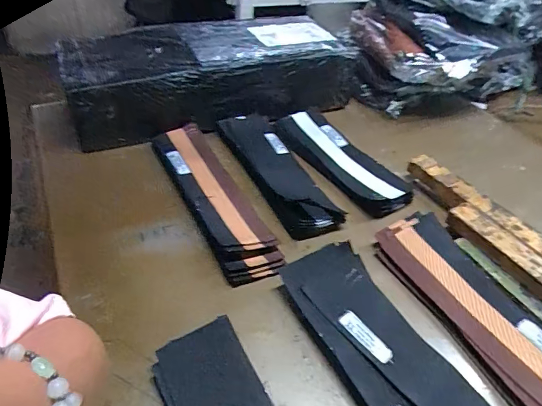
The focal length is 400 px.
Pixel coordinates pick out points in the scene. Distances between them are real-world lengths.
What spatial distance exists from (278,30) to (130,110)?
35.1cm

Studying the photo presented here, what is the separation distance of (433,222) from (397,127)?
14.15 inches

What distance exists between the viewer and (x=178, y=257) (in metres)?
0.502

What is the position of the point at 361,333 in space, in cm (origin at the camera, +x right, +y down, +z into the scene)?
(9.5, 13.7, 41.8)

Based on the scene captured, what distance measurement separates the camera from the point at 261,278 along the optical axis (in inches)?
19.24

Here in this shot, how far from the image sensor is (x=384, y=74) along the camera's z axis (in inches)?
31.73

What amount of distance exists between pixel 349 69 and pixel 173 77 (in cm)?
36.8

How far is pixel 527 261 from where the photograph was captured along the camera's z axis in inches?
19.26

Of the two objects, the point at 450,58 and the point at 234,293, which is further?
the point at 450,58

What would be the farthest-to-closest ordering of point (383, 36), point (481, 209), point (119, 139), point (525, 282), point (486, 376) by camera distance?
1. point (383, 36)
2. point (119, 139)
3. point (481, 209)
4. point (525, 282)
5. point (486, 376)

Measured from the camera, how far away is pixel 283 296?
480mm

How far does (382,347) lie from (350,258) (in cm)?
10.9

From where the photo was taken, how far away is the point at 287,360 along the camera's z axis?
41.9cm

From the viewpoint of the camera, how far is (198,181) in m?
0.613

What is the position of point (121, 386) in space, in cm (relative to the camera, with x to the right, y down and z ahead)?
(-14.4, 17.7, 38.5)

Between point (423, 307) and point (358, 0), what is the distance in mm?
1788

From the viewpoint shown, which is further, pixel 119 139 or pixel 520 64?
pixel 520 64

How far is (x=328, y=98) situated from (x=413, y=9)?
258 millimetres

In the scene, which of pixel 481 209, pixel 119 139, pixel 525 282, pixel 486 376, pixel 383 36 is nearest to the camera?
pixel 486 376

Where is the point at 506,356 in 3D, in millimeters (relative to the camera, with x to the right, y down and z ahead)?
(250, 163, 423)

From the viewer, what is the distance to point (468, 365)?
0.428 m

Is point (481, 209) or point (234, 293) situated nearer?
point (234, 293)

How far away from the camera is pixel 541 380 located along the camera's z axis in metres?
0.401
